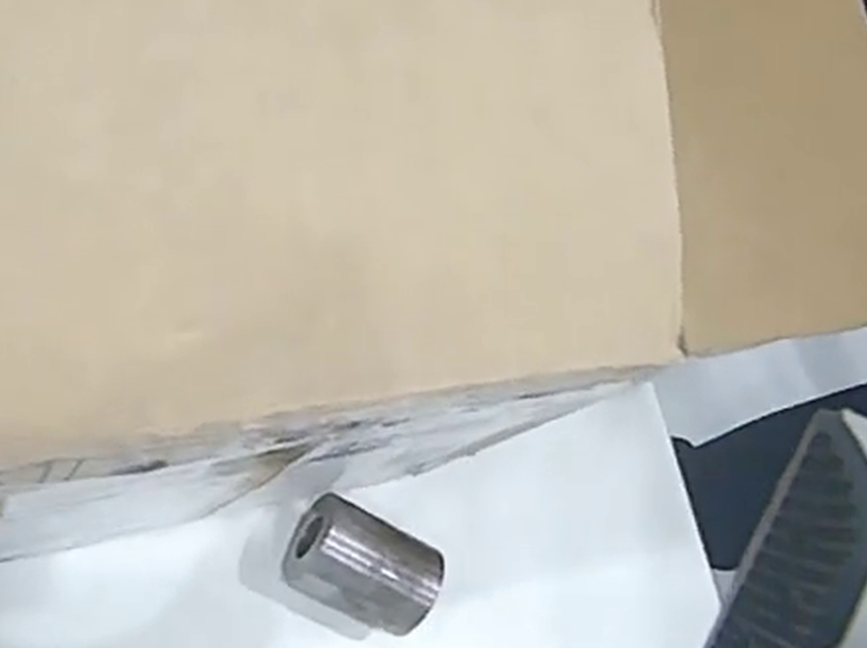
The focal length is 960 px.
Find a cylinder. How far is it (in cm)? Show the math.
Position in the image: (364, 571)
Edges: (292, 532), (432, 602)
Size in the image = √((432 − 292)² + (602 − 532)²) = 157 px
Actual size ≈ 5.6 cm
Depth = focal length × actual size ÷ size in the image = 960 × 5.6 ÷ 157 = 34.2 cm
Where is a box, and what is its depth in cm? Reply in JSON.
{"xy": [145, 133], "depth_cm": 18.9}
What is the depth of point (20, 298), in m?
0.176
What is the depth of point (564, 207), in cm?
24.0
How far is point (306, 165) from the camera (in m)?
0.206
